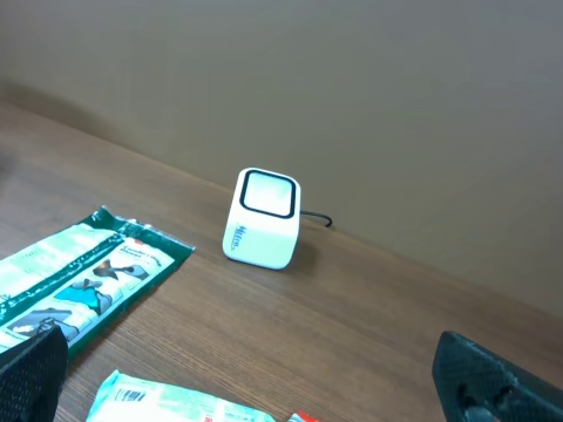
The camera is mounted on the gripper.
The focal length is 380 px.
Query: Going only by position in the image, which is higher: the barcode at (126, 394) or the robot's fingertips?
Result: the robot's fingertips
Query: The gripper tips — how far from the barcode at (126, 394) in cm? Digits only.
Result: 20.5
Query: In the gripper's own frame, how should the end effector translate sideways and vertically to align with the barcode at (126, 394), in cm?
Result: left: 8.6 and down: 15.0
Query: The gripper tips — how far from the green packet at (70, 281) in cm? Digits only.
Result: 30.7
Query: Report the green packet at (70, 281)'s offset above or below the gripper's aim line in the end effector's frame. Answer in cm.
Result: down: 13.5
